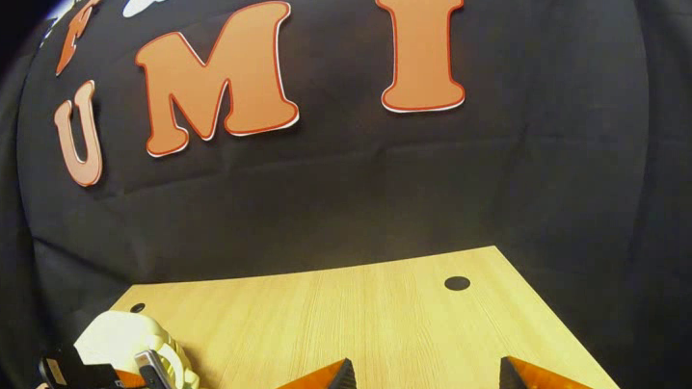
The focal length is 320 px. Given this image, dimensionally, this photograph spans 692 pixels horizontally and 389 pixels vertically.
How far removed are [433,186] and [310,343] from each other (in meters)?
0.42

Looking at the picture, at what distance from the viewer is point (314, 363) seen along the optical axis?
17.07 inches

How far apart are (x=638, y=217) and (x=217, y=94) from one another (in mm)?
916

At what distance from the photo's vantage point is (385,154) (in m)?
0.60

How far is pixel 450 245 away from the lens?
2.291ft

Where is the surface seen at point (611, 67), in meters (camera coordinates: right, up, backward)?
(0.522, 0.350, -0.454)

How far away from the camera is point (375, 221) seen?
672mm

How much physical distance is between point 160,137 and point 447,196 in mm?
629

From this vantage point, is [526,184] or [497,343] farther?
[526,184]

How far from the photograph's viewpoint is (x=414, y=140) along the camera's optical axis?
1.945ft

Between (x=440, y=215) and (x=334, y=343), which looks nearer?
(x=334, y=343)

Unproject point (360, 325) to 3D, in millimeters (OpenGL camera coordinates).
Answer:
(20, -257, -511)

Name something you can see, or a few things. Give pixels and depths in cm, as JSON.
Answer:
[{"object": "black cloth wall", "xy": [572, 162], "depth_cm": 57.5}]

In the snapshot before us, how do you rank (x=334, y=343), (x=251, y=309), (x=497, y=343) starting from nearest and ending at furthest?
(x=497, y=343) → (x=334, y=343) → (x=251, y=309)

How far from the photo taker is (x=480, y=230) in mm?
677

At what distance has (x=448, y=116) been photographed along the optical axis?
57.1 centimetres

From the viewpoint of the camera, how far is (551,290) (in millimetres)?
710

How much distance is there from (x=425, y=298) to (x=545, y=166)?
0.42 metres
